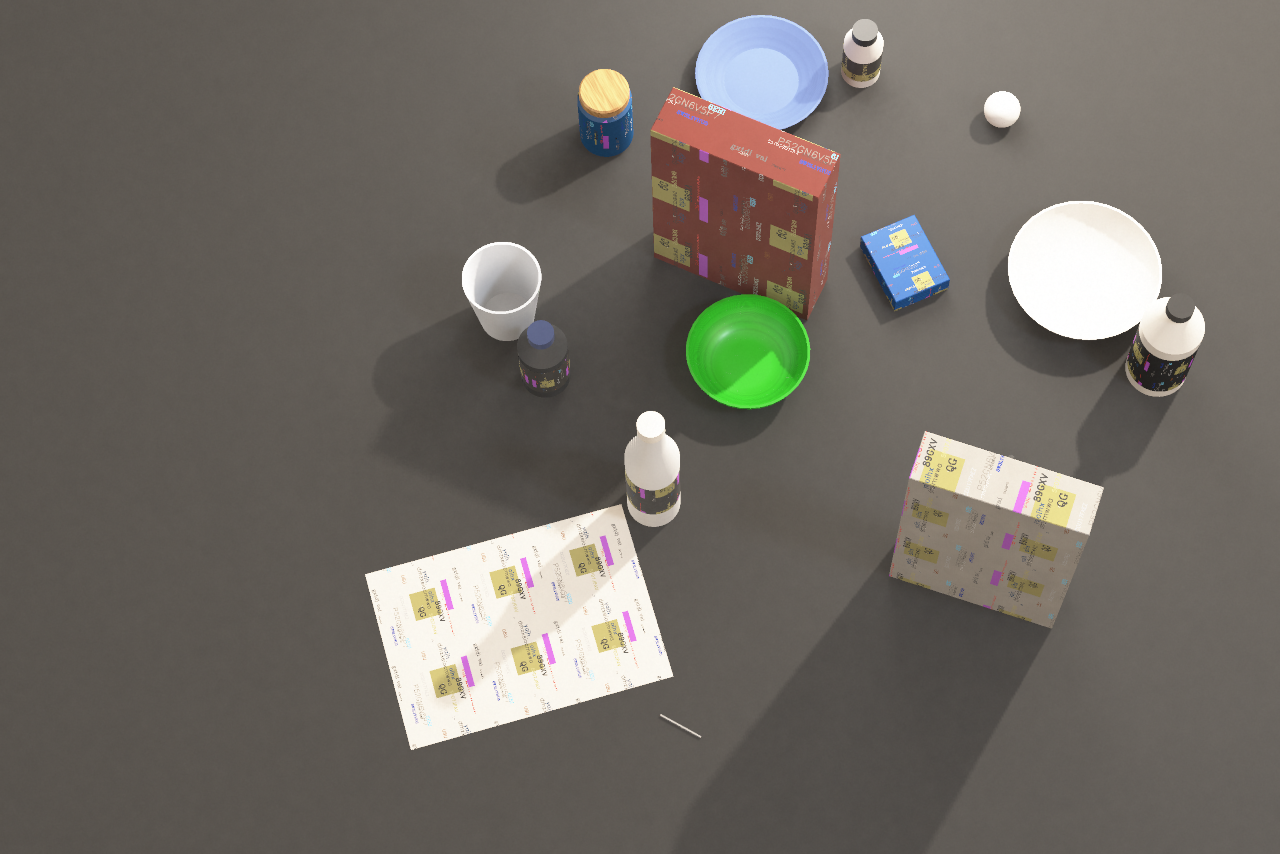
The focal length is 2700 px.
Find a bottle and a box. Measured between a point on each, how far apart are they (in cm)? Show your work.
Bottle: at (544, 359), depth ≈ 300.8 cm
Box: at (742, 202), depth ≈ 292.3 cm
Gap across the image ≈ 27.4 cm
Depth gap = 300.8 - 292.3 = 8.5 cm
Total distance = √(gap across the image² + depth gap²) = √(27.4² + 8.5²) = 28.7 cm
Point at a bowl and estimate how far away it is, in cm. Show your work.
Position in the image: (747, 351)
Opposite edges: (686, 351), (809, 351)
Size in the image = 809 - 686 = 123 px
Physical size ≈ 14.0 cm
Distance from the camera = focal length · physical size / size in the image = 2700 · 14.0 / 123 = 307.3 cm
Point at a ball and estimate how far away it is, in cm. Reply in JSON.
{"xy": [1002, 109], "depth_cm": 317.6}
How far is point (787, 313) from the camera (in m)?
3.087
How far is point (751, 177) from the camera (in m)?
2.860
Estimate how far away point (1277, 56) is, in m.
3.241
